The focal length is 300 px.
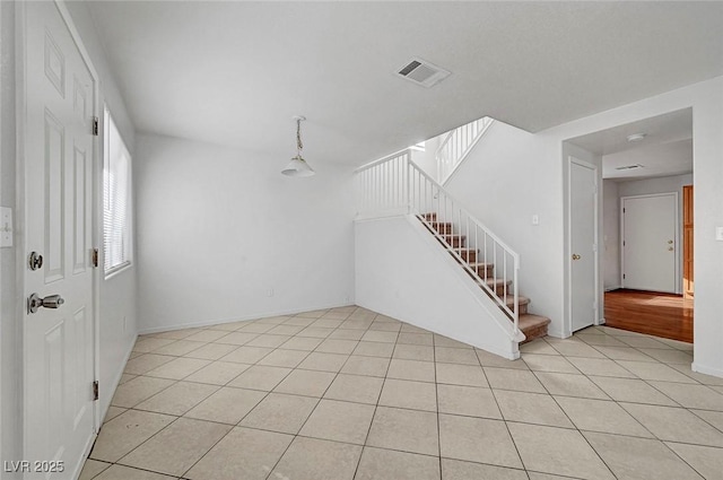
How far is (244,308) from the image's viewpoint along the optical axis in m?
4.44

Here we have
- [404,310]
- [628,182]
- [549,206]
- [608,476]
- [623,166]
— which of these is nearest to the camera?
[608,476]

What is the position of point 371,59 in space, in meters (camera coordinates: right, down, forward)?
(0.07, -1.38, 2.27)

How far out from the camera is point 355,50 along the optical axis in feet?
7.11

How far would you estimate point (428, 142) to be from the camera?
21.4ft

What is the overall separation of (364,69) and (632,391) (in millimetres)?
3287

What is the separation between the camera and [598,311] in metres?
4.05

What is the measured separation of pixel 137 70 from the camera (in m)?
2.41

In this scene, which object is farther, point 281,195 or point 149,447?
point 281,195

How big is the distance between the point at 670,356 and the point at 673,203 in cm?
503

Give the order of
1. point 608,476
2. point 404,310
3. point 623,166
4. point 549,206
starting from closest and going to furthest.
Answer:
point 608,476 → point 549,206 → point 404,310 → point 623,166

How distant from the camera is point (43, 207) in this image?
119 cm

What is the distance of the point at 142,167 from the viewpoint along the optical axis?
3758 millimetres

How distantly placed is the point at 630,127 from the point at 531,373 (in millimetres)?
2734

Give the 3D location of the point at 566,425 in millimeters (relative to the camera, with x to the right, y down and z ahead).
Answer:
(1300, 1174, 1886)

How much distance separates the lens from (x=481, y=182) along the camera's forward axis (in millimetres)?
4555

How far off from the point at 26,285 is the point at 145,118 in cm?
297

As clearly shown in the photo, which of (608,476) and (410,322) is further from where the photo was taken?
(410,322)

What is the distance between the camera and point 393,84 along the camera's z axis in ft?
8.68

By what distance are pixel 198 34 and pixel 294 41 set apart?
632 millimetres

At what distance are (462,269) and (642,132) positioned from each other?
8.00ft

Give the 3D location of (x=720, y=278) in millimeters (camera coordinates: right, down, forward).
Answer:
(3062, 328, 2539)
